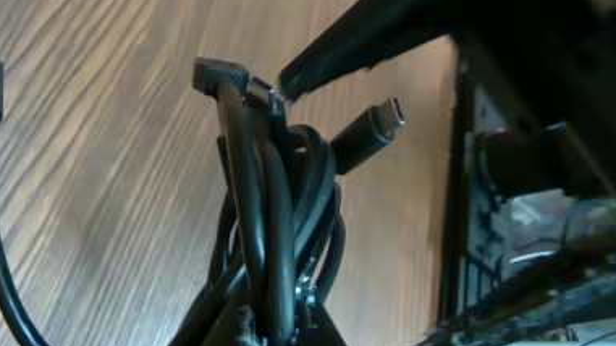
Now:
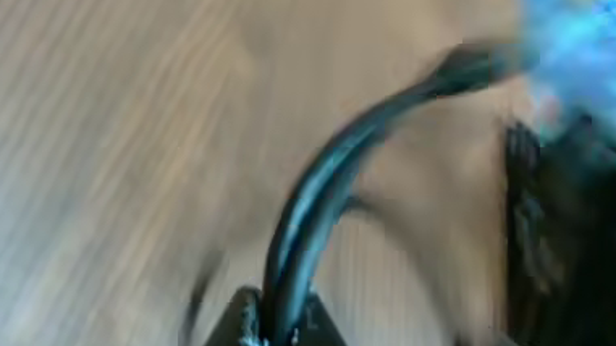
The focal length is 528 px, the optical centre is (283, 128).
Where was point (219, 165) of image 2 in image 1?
[156, 49]
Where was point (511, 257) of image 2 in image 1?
[451, 172]
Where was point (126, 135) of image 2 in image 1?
[53, 4]
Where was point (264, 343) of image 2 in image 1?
on the gripper
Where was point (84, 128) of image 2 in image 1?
out of view
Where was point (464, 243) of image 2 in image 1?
[407, 154]
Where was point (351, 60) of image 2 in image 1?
out of view
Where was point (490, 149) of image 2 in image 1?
[440, 67]
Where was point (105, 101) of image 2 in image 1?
out of view
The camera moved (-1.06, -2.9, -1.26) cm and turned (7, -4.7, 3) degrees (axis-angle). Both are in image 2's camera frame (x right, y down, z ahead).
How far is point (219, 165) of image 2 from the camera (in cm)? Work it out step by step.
Same point in image 1: (156, 49)
Lens distortion: small
Corrected for the turn = (156, 49) rotated by (-7, 4.7, -3) degrees = (200, 120)
Parallax in y = 120 - 165 = -45 px
Pixels from centre = 120 - 128 = -8 px
Depth = (focal length · move down - pixels from centre · move ahead) / parallax = (528 · (-2.9) - (-8) · (-1.26)) / (-45) = (-1531.2 - 10.08) / (-45) = -1541.28 / (-45) = 34.3 cm
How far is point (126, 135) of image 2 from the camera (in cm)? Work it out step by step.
Same point in image 1: (53, 4)
Lens distortion: small
Corrected for the turn = (53, 4) rotated by (-7, 4.7, -3) degrees = (103, 84)
Parallax in y = 84 - 135 = -51 px
Pixels from centre = 84 - 128 = -44 px
Depth = (focal length · move down - pixels from centre · move ahead) / parallax = (528 · (-2.9) - (-44) · (-1.26)) / (-51) = (-1531.2 - 55.44) / (-51) = -1586.64 / (-51) = 31.1 cm
